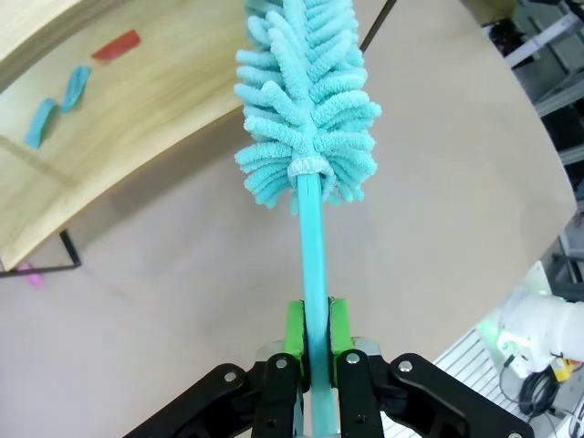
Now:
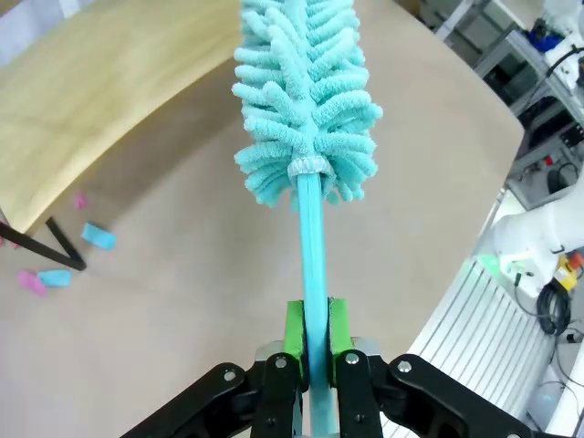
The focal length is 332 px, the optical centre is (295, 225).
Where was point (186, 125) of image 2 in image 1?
[198, 140]
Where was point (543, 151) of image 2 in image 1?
out of view
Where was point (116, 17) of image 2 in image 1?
[116, 33]
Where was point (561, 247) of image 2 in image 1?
[560, 354]
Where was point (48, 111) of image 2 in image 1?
[35, 148]
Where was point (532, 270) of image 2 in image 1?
[527, 356]
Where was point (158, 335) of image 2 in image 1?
[132, 340]
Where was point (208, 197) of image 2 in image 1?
[202, 226]
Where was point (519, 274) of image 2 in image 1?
[513, 356]
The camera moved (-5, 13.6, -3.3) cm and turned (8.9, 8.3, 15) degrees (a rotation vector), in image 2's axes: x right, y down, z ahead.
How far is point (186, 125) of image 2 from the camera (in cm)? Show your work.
Same point in image 1: (198, 140)
Lens distortion: too large to triangulate
Estimated depth ≈ 43.5 cm
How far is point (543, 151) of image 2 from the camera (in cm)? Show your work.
Same point in image 1: out of view, so can't triangulate
Estimated depth ≈ 138.0 cm
